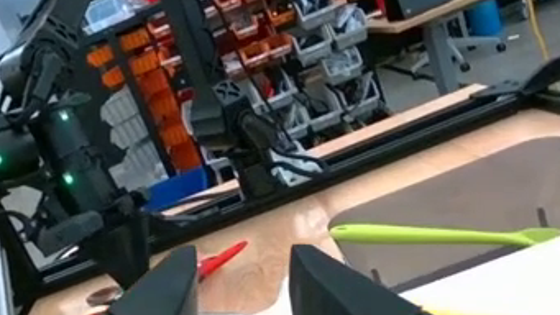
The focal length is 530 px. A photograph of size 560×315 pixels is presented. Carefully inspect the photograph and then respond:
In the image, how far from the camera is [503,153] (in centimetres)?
47.4

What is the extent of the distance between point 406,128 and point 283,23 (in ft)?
5.137

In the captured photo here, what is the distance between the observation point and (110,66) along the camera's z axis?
269.3cm

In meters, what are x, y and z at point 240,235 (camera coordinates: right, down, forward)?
(-0.054, 0.102, 0.691)

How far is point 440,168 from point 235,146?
252 mm

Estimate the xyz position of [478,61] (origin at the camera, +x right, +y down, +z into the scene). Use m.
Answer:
(1.295, -0.637, 3.830)

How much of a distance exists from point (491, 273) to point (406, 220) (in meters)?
0.140

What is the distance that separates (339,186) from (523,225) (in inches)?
11.13

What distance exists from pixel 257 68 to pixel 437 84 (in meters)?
1.139

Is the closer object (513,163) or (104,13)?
(513,163)

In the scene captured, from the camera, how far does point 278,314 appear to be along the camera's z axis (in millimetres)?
399

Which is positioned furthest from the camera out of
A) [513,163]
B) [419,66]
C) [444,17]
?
[419,66]

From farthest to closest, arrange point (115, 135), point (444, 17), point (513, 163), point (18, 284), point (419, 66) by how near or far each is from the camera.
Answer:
point (419, 66)
point (115, 135)
point (444, 17)
point (18, 284)
point (513, 163)

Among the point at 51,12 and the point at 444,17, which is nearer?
the point at 51,12

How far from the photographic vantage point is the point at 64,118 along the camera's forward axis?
0.496 meters

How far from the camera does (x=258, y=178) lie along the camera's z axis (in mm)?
728

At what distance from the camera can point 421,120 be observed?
807 mm

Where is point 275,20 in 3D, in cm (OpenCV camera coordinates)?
(-3.1, -56.8, 225.1)

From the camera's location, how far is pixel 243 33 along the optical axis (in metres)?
2.246

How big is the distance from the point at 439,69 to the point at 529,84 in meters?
2.222

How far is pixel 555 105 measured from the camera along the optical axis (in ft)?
2.353

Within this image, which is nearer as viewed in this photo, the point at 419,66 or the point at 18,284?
the point at 18,284

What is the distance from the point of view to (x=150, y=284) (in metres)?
0.082
